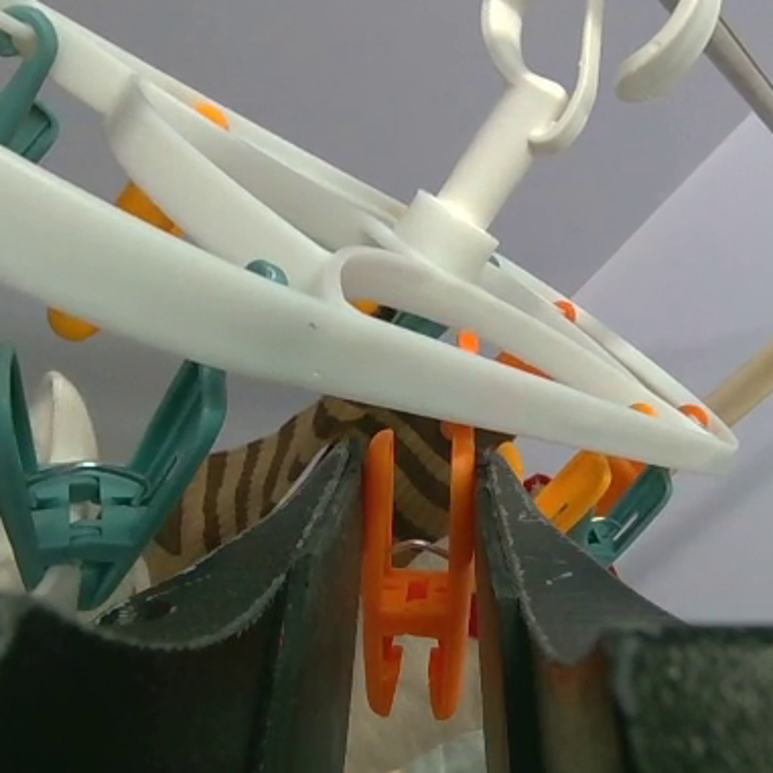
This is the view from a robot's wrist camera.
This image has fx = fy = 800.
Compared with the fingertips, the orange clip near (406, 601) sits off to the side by 3 mm left.
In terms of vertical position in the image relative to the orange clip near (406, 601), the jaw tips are further up.
